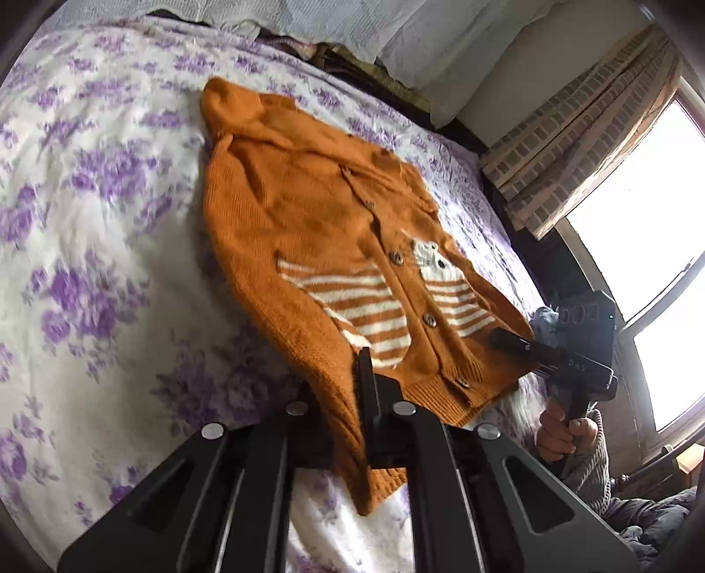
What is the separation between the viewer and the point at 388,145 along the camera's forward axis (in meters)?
0.479

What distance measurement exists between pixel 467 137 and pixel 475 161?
17.5cm

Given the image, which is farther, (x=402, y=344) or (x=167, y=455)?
(x=402, y=344)

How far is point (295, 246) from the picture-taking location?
0.167 meters

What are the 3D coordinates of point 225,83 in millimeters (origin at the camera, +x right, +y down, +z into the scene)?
(-134, -223, 208)

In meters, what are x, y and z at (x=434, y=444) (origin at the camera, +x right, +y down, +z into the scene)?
(0.024, 0.043, 0.064)

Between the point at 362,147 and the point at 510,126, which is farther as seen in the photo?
the point at 510,126

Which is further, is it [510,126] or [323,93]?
[510,126]

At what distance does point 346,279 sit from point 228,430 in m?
0.120

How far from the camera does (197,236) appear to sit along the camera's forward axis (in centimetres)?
13.0

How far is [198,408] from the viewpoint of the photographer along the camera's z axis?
3.67 inches

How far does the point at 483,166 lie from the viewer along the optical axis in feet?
2.439

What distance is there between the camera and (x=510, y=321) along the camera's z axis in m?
0.263

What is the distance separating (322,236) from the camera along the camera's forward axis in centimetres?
18.6

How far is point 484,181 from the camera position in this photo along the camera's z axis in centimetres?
73.9

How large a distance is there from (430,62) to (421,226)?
26.63 inches

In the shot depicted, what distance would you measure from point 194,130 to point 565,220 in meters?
1.074
